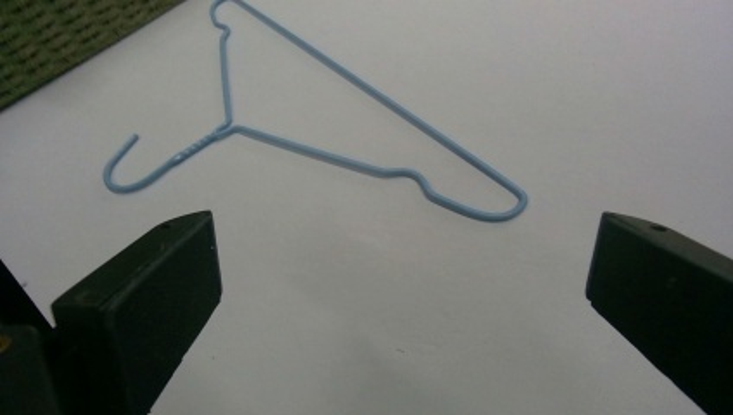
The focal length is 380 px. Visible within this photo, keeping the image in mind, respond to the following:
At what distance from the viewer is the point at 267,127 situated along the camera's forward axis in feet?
0.957

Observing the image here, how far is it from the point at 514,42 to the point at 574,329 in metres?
0.238

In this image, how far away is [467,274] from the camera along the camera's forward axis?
0.675ft

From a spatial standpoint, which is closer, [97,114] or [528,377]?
[528,377]

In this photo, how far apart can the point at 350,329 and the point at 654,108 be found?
0.251m

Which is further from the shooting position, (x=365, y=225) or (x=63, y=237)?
(x=63, y=237)

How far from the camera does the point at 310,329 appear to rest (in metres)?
0.199

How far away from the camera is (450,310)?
0.642 feet

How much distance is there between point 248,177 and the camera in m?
0.265

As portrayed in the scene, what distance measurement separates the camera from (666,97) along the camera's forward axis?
25.9cm

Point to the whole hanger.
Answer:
(346, 130)

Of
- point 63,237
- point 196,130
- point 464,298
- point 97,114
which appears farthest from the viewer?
point 97,114

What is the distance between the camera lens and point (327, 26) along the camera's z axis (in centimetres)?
36.1

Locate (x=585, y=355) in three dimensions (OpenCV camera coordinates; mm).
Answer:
(103, 70, 176)

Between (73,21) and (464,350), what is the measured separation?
1.461 ft

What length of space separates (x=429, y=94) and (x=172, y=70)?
0.795 ft

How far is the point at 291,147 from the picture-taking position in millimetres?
276

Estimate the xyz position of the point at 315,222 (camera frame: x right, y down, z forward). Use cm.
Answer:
(-3.2, 1.0, 23.7)

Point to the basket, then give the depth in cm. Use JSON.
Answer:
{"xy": [52, 44], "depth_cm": 35.1}
